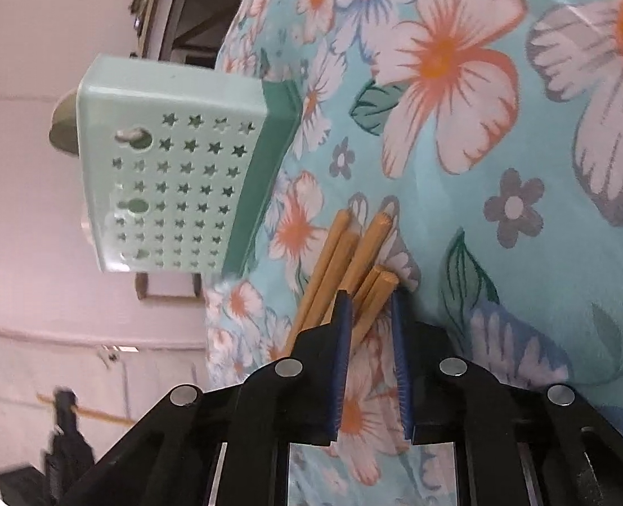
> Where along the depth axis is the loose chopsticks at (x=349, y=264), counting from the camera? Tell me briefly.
Depth: 130 millimetres.
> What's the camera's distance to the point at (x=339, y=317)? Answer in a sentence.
I'd say 105 millimetres.
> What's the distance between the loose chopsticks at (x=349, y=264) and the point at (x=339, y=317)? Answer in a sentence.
My estimate is 30 millimetres.
